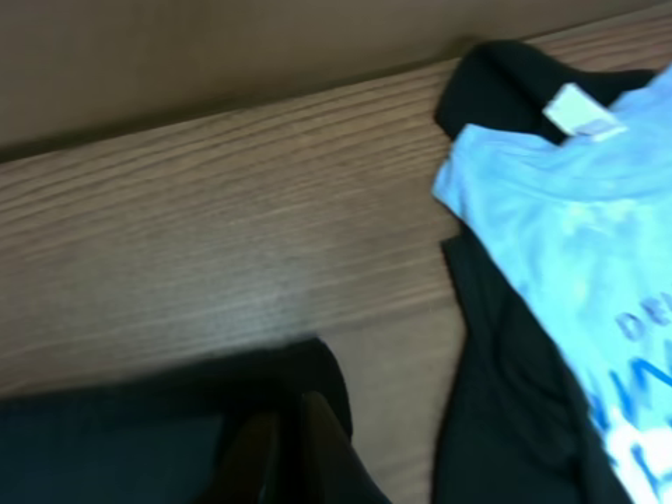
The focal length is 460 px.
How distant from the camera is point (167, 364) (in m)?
0.275

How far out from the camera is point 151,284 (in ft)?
0.939

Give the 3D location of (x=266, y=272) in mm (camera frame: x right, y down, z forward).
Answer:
(-46, 13, 298)

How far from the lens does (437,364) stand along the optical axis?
0.297 meters

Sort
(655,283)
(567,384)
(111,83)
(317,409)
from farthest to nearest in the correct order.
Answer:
(655,283), (567,384), (111,83), (317,409)

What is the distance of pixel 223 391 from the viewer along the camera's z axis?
273 mm

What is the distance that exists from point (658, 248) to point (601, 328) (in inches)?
2.74

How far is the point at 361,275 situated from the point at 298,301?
46 millimetres

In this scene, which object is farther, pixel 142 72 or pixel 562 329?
pixel 562 329

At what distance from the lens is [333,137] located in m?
0.329

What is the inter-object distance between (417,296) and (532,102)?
160mm

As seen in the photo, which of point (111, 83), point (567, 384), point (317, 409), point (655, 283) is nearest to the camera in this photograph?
point (317, 409)

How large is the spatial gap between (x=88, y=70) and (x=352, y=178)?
0.581 feet

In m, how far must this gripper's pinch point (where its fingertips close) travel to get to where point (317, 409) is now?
0.015

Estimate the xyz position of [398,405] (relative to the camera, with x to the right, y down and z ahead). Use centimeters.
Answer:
(3.8, 9.5, 28.8)

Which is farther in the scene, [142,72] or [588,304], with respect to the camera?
[588,304]

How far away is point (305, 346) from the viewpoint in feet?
0.949

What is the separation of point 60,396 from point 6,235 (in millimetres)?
114

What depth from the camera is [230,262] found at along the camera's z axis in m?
0.297

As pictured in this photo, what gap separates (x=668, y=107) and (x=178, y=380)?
1.271 ft

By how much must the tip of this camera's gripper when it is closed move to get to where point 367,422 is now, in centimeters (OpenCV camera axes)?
(2.9, 7.0, 18.8)

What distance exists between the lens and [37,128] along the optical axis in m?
0.269

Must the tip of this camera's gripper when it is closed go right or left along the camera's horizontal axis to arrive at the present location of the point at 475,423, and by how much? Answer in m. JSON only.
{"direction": "right", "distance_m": 0.092}

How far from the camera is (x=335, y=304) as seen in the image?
29.9 cm

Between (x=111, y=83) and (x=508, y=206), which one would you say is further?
(x=508, y=206)

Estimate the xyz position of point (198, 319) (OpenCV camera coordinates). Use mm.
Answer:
(-89, 44, 285)

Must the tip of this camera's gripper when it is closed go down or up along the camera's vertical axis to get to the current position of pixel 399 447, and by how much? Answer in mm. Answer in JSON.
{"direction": "down", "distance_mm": 85}
